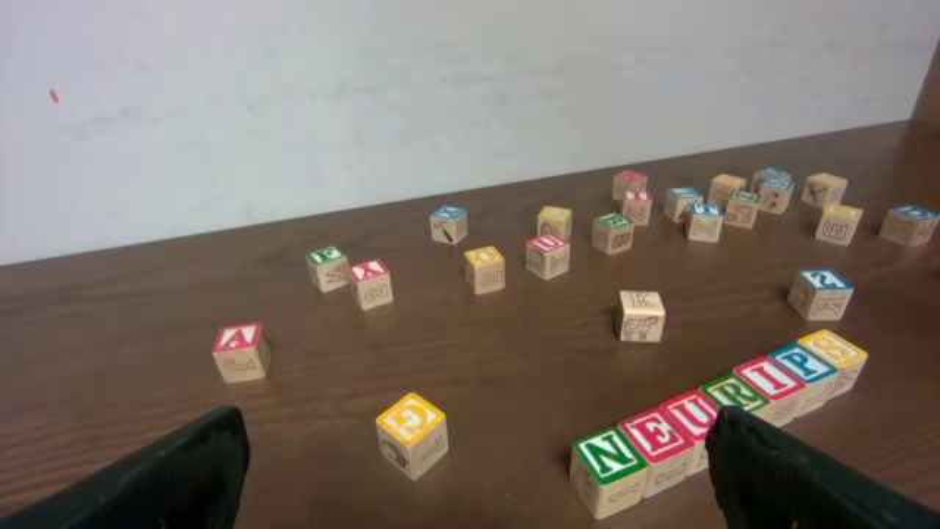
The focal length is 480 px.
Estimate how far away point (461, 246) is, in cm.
51.3
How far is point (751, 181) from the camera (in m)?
0.629
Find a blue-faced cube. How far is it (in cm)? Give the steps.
Pixel: (820, 293)
Edges: (820, 271), (820, 319)
Size in pixels = 319 - 271 = 48 px
True size ≈ 3.9 cm
Depth = focal length * true size / size in pixels = 480 * 3.9 / 48 = 39.0 cm
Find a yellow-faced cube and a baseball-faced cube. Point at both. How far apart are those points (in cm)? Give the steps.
Yellow-faced cube: at (485, 269), depth ≈ 42.1 cm
Baseball-faced cube: at (413, 420), depth ≈ 27.3 cm
Gap across the image ≈ 9.6 cm
Depth gap = 42.1 - 27.3 = 14.8 cm
Straight-line distance = sqrt(gap across the image^2 + depth gap^2) = sqrt(9.6^2 + 14.8^2) = 17.6 cm
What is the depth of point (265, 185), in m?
0.568
